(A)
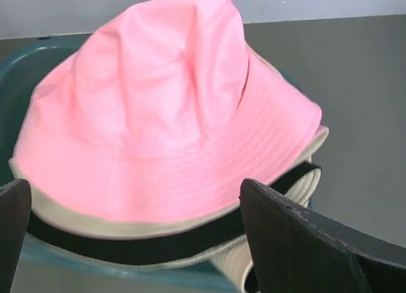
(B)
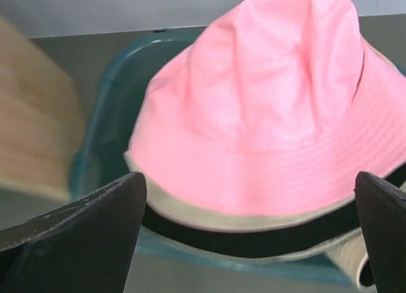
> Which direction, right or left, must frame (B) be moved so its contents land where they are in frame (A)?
left
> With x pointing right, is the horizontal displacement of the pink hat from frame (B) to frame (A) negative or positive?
negative
